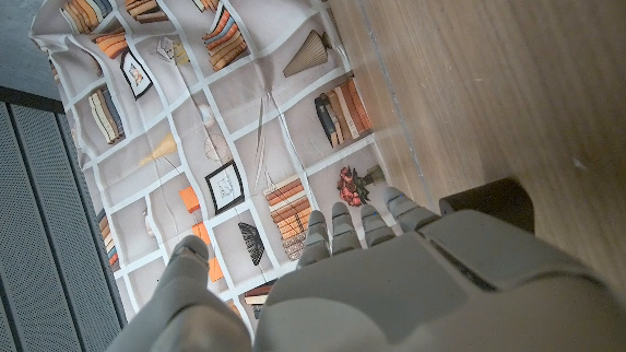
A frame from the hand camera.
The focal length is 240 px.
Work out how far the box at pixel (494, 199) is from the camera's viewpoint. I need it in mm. 143 mm
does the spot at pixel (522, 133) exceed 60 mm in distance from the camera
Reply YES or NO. YES
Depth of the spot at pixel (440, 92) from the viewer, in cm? 20.1 cm
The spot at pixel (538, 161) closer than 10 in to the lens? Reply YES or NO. YES
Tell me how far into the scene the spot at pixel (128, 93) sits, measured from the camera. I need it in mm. 729 mm
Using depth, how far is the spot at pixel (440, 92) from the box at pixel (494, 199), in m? 0.093 m
